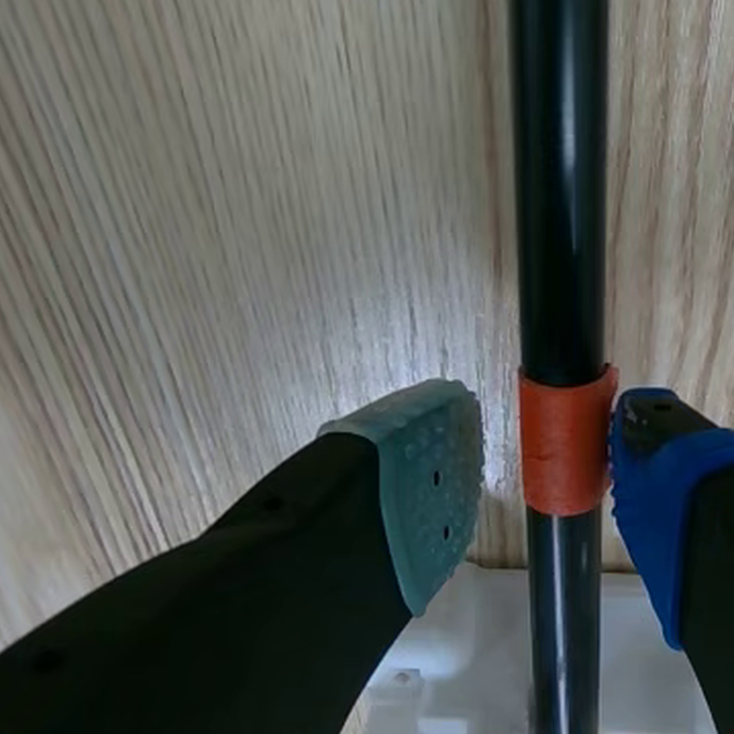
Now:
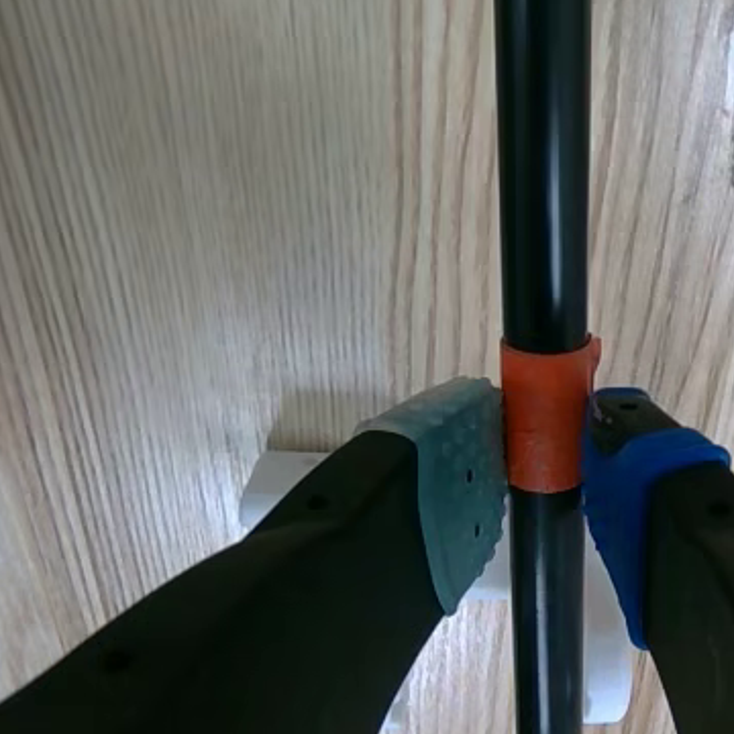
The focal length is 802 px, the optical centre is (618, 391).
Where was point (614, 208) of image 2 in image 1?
out of view
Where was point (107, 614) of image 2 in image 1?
hidden
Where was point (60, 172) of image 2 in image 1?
[85, 250]
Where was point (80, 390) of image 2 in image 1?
[142, 488]
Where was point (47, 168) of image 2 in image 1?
[71, 246]
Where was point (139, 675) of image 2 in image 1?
on the gripper
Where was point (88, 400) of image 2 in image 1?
[152, 498]
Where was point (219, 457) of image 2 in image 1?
hidden
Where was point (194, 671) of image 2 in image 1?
on the gripper
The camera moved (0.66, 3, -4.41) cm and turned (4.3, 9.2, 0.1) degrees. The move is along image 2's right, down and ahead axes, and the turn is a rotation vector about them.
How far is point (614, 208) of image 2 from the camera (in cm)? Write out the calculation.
In image 1: out of view, so can't triangulate
Depth ≈ 17.3 cm
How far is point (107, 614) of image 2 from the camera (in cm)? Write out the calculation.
In image 1: hidden, so can't triangulate
Depth ≈ 21.2 cm
